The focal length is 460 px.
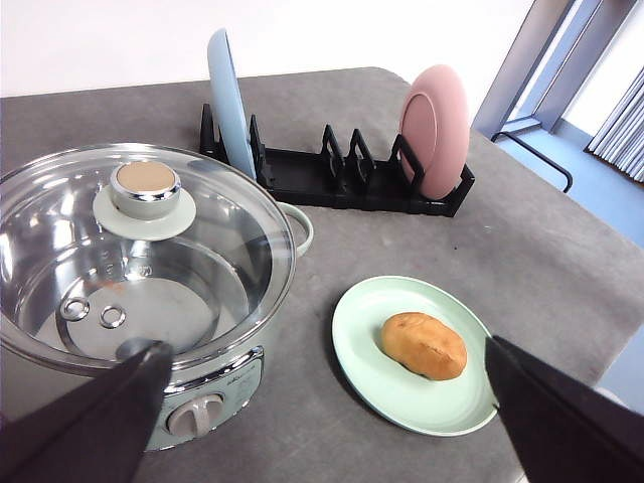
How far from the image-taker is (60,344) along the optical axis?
384 mm

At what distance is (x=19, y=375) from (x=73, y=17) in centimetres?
57.6

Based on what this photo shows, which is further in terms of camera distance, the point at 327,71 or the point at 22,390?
the point at 327,71

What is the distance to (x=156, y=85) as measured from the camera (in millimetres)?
814

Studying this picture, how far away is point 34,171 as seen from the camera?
0.378m

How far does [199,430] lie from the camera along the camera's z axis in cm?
31.2

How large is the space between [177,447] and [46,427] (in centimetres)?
36.0

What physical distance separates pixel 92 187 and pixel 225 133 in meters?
0.174

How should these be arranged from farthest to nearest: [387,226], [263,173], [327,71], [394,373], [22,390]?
1. [327,71]
2. [387,226]
3. [263,173]
4. [394,373]
5. [22,390]

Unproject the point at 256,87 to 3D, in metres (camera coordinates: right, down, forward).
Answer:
(-0.158, -0.308, 0.917)

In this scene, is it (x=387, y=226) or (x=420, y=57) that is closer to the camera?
(x=387, y=226)

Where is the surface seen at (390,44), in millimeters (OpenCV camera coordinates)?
(144, -504, 1180)

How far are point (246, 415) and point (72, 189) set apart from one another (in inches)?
10.06

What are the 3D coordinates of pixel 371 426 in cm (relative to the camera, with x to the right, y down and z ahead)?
(3.6, 18.3, 45.2)

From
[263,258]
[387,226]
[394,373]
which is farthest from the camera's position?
[387,226]

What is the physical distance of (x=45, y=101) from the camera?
68.7 cm

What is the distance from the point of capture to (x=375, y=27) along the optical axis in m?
1.099

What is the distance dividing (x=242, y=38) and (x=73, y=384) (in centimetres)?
76.5

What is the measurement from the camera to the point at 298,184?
70.4 centimetres

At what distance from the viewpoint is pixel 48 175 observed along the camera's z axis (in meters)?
0.387

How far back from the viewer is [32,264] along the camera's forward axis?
0.381 m

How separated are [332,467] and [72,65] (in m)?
0.690

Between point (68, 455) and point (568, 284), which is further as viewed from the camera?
point (568, 284)
